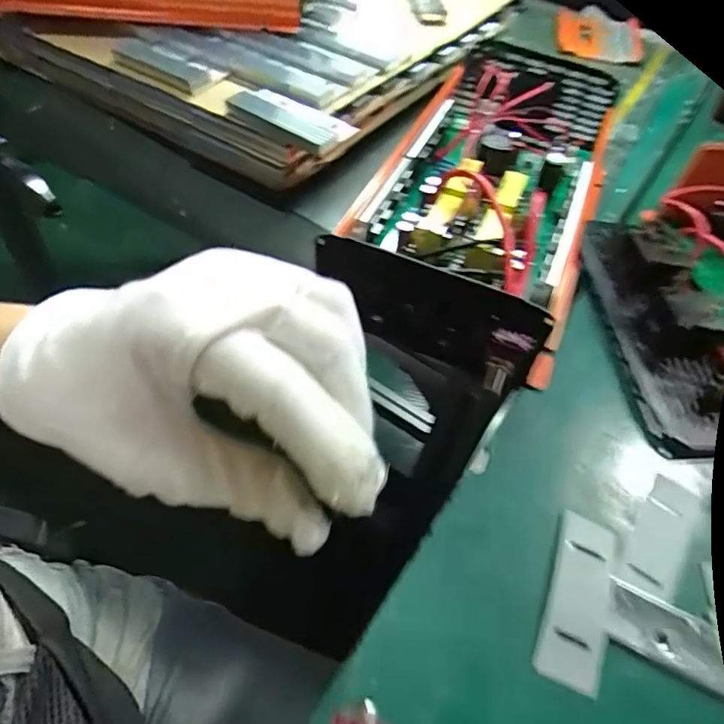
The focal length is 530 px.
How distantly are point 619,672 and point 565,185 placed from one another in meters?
0.323

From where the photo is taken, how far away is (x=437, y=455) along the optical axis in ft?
1.341

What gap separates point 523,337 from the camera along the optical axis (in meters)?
0.259

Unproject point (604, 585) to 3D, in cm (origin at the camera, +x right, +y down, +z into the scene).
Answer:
(11.0, 10.2, 23.9)

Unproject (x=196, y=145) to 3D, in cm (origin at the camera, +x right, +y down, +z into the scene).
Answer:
(-12.5, -16.4, 39.7)

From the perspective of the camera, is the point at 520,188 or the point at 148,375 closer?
the point at 148,375

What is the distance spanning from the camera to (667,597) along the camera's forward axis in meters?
0.239

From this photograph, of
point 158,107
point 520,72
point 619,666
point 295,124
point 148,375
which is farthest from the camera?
point 520,72

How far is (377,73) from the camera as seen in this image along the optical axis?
0.414m

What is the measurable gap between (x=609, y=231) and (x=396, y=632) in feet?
1.062

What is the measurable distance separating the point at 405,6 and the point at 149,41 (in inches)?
9.52

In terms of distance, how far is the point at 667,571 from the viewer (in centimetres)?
24.6

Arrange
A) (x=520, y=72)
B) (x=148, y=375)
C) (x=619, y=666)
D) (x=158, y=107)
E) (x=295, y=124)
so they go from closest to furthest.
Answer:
(x=148, y=375) → (x=619, y=666) → (x=295, y=124) → (x=158, y=107) → (x=520, y=72)

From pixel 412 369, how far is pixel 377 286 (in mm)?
107

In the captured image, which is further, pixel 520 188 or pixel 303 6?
pixel 303 6

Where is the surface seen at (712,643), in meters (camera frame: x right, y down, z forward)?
(0.153, 0.123, 0.229)

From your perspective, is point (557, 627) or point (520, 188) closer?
point (557, 627)

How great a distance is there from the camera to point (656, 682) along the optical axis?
0.219 metres

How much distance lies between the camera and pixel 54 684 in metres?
0.293

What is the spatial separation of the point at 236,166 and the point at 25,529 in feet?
1.017

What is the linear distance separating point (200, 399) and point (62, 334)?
0.174 feet

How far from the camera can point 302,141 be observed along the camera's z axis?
34.7 centimetres

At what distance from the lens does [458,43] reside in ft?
1.567
